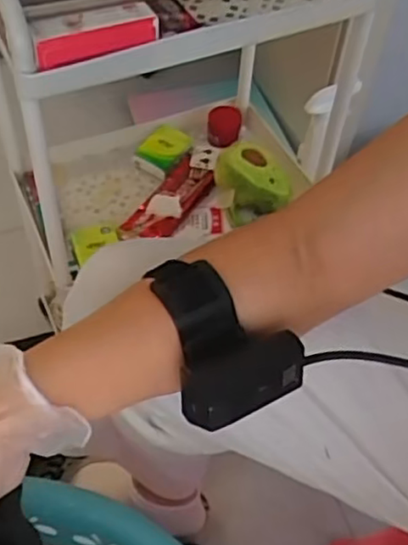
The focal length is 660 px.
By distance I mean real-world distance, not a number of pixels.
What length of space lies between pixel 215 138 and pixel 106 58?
34.5 cm

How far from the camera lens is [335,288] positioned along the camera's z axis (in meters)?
0.375

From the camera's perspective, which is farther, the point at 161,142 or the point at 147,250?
the point at 161,142

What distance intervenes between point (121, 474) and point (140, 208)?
0.944 ft

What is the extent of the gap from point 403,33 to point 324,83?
0.582 feet

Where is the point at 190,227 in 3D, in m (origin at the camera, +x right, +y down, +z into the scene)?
(-0.015, -0.048, 0.707)

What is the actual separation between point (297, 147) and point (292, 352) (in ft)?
2.523

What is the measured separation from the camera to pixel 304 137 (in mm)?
1051

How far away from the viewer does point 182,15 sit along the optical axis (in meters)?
0.540

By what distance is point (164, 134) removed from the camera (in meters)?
0.783

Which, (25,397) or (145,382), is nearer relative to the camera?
(25,397)

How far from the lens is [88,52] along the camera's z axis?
17.90 inches

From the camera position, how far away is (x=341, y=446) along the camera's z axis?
45.3 centimetres

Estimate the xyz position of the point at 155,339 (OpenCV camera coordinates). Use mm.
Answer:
(-26, 36, 353)

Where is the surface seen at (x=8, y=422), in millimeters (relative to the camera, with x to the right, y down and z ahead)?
(-91, 70, 299)

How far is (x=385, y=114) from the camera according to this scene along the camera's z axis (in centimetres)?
113.6

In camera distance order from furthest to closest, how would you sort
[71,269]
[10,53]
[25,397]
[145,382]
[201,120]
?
[201,120], [71,269], [10,53], [145,382], [25,397]

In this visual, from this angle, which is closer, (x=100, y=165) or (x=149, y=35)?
(x=149, y=35)

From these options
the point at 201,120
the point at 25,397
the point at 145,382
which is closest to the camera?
the point at 25,397

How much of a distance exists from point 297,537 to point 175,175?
44.7 centimetres

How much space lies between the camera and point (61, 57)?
448 mm

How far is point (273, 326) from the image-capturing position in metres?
0.377

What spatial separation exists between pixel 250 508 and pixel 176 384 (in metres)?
0.470
